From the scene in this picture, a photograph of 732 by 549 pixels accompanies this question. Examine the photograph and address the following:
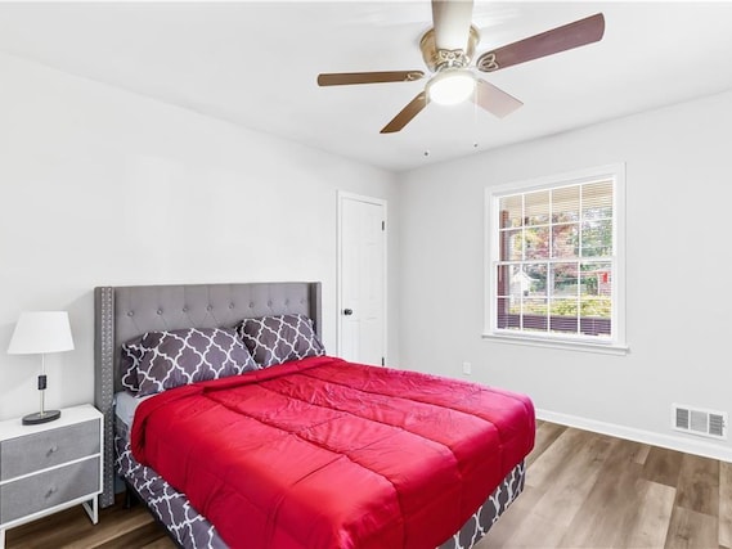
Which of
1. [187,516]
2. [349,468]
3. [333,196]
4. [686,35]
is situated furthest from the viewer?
[333,196]

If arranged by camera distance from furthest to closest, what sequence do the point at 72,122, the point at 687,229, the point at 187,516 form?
1. the point at 687,229
2. the point at 72,122
3. the point at 187,516

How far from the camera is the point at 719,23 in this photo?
1992mm

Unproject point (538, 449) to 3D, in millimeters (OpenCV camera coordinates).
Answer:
(1316, 1334, 3008)

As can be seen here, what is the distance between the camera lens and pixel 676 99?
2869 millimetres

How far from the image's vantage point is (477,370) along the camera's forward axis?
13.4ft

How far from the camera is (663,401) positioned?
3.03 meters

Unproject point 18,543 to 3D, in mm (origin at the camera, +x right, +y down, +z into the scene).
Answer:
(-1760, 1364, 2023)

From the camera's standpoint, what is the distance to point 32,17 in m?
1.95

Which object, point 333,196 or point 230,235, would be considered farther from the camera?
point 333,196

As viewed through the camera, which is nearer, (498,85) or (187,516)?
(187,516)

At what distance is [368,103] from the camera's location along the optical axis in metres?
2.89

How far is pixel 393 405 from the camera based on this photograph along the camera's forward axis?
81.5 inches

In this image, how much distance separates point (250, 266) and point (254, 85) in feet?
4.66

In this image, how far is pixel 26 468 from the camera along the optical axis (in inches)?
77.4

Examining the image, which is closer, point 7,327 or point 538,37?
point 538,37

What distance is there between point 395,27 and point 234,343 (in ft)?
7.14

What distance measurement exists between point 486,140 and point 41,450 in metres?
3.90

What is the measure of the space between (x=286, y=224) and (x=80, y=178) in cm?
157

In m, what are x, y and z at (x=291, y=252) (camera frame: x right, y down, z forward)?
(-0.69, -0.20, 3.70)

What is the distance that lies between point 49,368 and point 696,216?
4.43 m

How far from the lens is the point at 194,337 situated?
2.60 meters

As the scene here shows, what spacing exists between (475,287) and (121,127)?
3333mm
